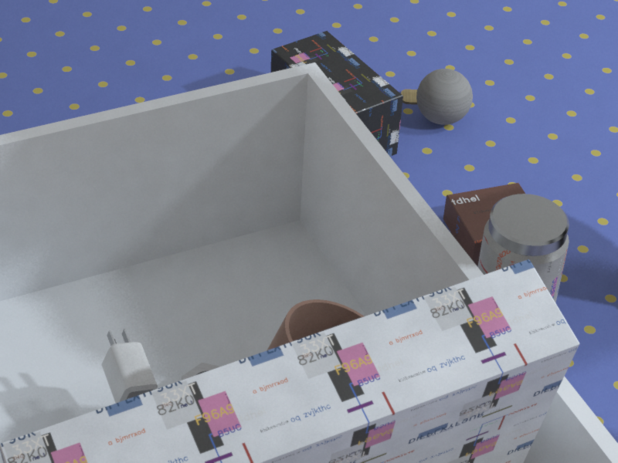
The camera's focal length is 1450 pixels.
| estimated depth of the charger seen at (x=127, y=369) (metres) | 1.11 |
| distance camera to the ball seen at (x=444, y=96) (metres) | 1.44 |
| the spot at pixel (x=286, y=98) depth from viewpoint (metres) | 1.25 |
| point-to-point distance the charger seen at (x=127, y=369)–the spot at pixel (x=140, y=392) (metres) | 0.02 |
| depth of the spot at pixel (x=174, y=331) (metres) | 1.24 |
